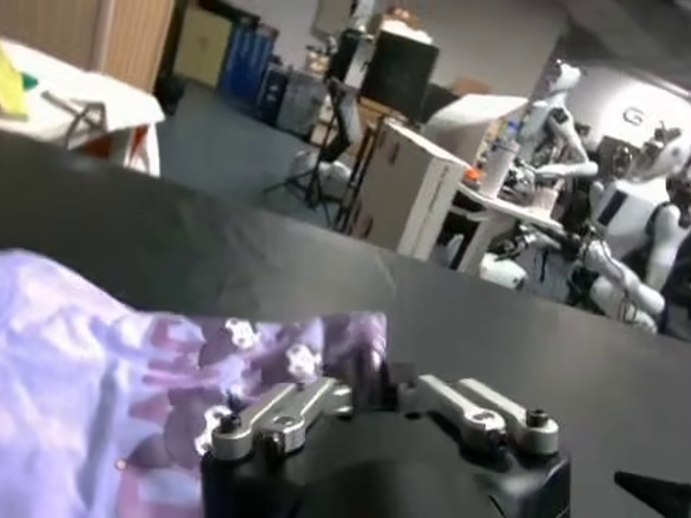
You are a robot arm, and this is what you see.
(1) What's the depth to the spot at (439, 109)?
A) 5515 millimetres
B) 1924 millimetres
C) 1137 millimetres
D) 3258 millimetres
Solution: D) 3258 millimetres
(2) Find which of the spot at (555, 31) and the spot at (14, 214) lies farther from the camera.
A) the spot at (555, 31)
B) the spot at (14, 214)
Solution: A) the spot at (555, 31)
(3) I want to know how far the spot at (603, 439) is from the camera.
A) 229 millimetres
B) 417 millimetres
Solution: B) 417 millimetres
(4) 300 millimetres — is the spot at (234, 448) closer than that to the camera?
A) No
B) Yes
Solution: B) Yes
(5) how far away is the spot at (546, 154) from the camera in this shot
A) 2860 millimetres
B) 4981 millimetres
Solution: A) 2860 millimetres
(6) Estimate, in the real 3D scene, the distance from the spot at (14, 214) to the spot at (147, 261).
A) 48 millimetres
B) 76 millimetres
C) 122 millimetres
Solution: C) 122 millimetres
